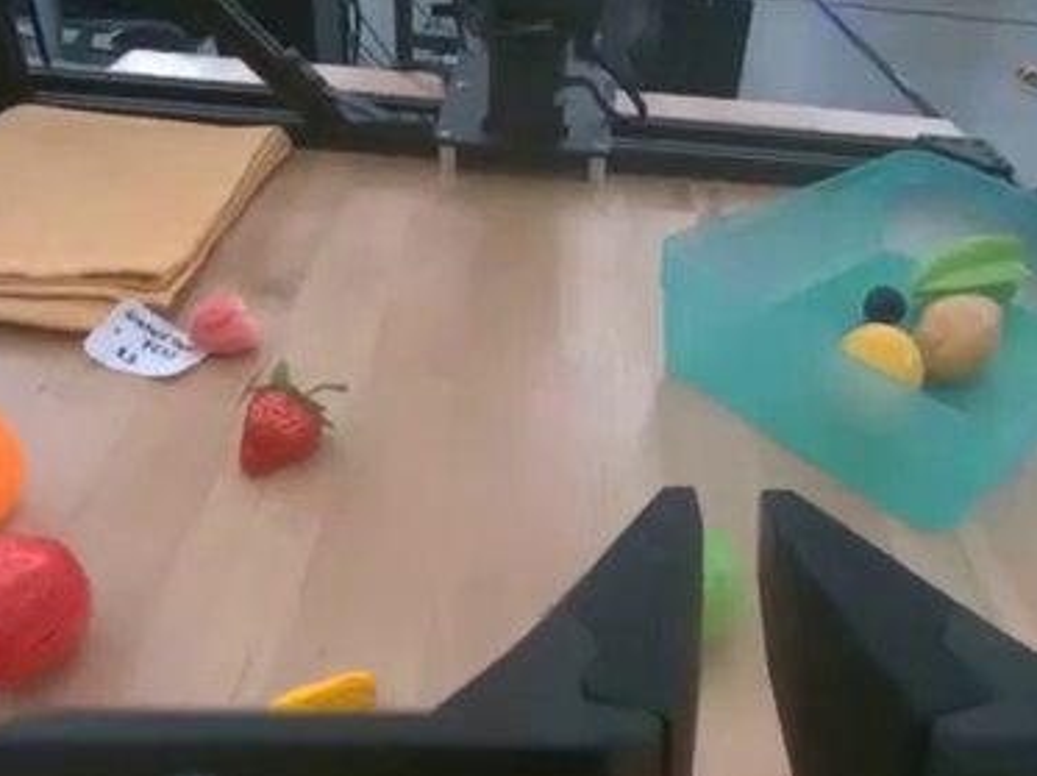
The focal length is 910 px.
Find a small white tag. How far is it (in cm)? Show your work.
Pixel: (137, 346)
Endpoints: (119, 372), (169, 323)
Span in pixels = √((169 - 119)² + (372 - 323)²) = 70 px
Actual span ≈ 3.2 cm
Depth = focal length · actual span / span in pixels = 910 · 3.2 / 70 = 41.6 cm
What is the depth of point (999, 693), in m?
0.06
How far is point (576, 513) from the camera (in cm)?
38.3
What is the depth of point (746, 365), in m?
0.43
